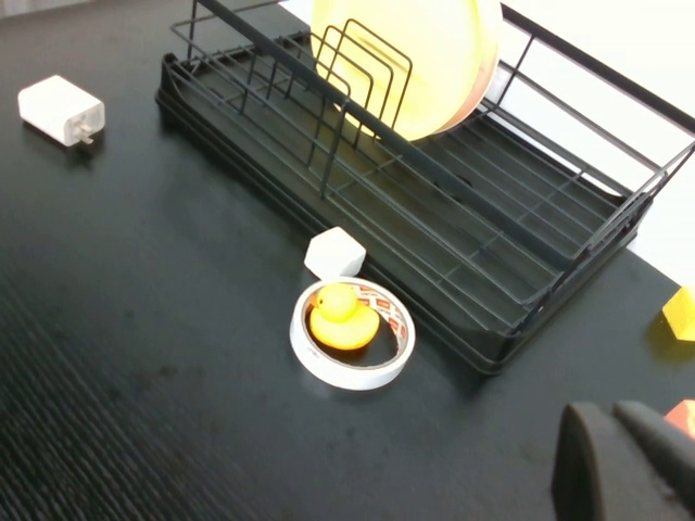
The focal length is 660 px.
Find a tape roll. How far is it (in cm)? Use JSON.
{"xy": [341, 375], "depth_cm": 45.3}
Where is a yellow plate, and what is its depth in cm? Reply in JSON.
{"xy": [436, 33], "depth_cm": 60.1}
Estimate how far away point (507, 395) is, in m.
0.490
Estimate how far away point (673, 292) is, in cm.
62.4
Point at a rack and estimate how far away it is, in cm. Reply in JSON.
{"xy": [459, 243], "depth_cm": 58.3}
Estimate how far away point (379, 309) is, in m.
0.511
